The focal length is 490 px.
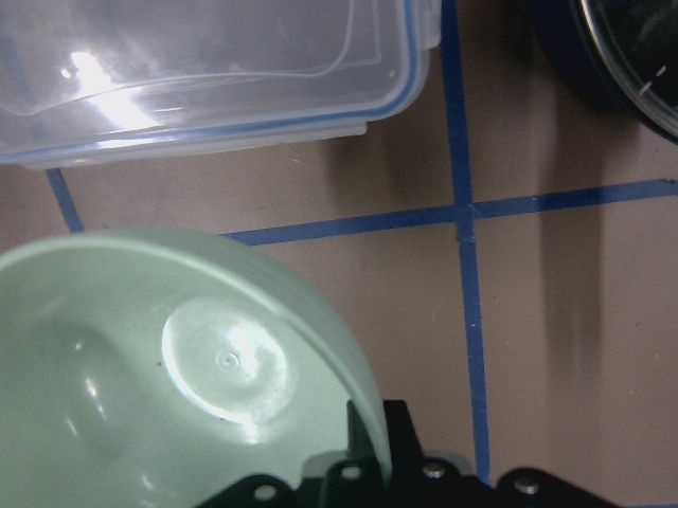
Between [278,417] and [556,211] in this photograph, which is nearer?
[278,417]

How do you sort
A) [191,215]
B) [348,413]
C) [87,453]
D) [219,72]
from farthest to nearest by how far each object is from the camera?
[191,215]
[219,72]
[87,453]
[348,413]

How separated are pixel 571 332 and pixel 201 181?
24.1 centimetres

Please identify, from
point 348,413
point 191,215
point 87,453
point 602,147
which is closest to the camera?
point 348,413

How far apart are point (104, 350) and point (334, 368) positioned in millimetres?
97

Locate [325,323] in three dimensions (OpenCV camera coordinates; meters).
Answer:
(-0.004, 0.019, 0.134)

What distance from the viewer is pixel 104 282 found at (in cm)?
15.2

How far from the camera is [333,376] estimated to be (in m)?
0.167

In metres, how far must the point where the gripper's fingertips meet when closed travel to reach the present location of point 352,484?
0.053

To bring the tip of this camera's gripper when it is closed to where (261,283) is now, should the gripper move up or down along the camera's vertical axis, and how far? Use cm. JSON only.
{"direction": "up", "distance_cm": 5.0}

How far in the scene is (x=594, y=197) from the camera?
0.885ft

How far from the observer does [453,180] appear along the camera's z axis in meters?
0.274

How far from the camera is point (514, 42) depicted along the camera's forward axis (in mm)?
245

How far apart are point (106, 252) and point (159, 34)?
0.108 meters

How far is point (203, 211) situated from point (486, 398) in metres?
0.218

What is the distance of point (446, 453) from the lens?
344mm

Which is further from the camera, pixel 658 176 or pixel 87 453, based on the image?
pixel 658 176

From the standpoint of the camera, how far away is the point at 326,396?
169mm

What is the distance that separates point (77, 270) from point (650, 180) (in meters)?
0.275

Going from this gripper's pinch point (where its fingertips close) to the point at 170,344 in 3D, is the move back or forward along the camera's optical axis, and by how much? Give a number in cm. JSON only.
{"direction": "forward", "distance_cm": 2.1}

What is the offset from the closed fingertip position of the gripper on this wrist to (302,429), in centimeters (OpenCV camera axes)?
(-2.6, 0.6, 1.8)

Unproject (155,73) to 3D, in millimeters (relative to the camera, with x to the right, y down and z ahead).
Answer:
(-76, -74, 202)

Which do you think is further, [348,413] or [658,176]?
[658,176]

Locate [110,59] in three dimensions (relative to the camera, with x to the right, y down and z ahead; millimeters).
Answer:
(-95, -80, 203)

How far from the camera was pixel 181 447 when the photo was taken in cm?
18.4

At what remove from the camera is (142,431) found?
181 millimetres

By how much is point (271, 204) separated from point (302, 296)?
161 mm
